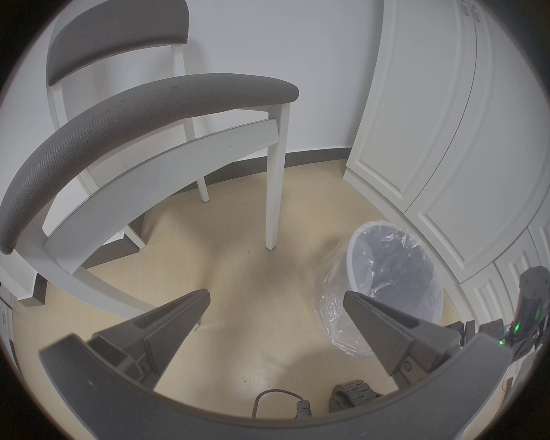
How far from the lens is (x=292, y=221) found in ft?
1.904

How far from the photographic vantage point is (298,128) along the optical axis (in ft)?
2.288

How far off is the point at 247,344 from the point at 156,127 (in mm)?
440

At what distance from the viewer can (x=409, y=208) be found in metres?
0.490

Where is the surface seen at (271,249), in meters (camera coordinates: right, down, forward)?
(-0.010, 0.096, 0.483)

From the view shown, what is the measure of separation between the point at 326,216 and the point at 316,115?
0.551 metres

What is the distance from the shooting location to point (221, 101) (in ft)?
0.311

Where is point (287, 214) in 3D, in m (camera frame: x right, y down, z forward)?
(0.053, -0.026, 0.603)

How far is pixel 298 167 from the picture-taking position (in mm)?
869

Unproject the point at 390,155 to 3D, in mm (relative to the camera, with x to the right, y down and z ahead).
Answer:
(498, -282, 497)

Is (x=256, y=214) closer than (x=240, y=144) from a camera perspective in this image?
No

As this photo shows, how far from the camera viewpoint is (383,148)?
1.688ft

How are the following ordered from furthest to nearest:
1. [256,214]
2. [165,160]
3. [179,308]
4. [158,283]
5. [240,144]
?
1. [256,214]
2. [158,283]
3. [240,144]
4. [165,160]
5. [179,308]

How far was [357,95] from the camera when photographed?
2.117 feet

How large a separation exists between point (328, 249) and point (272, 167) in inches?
14.37

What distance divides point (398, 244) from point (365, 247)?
8.7cm

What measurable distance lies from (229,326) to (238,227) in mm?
333

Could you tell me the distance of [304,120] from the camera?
672 mm

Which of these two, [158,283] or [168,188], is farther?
[158,283]

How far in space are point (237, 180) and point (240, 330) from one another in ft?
2.142

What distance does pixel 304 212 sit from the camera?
24.26 inches

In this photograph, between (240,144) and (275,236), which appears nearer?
(240,144)

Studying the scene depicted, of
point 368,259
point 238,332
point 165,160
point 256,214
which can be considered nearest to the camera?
point 165,160
